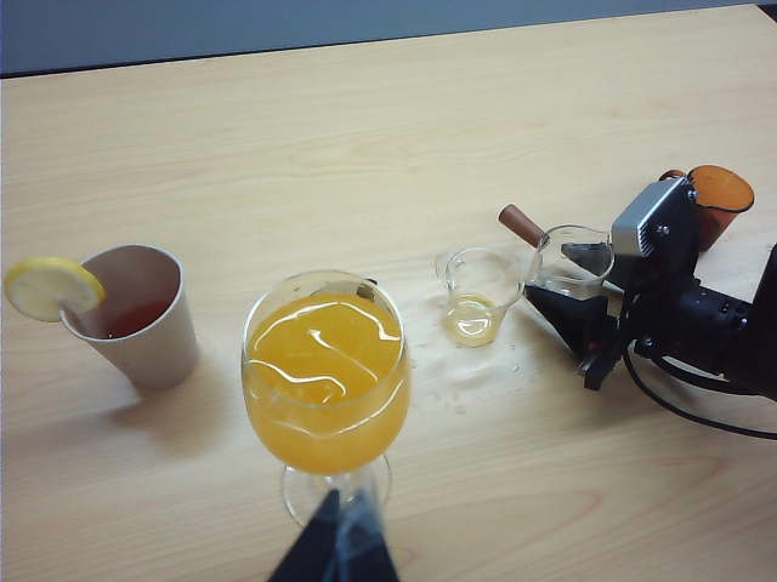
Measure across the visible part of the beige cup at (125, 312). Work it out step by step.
Real size ≈ 10.1 cm
Opposite edges: (114, 248), (139, 386)
Apparent size = √((139 − 114)² + (386 − 248)²) = 140 px
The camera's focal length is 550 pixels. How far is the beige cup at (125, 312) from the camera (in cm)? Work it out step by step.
Distance = focal length × real size ÷ apparent size = 550 × 10.1 ÷ 140 = 39.7 cm
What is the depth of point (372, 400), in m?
0.225
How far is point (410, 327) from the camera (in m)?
0.460
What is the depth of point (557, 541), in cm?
37.1
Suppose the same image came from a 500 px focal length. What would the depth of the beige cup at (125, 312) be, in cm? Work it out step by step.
Distance = focal length × real size ÷ apparent size = 500 × 10.1 ÷ 140 = 36.1 cm
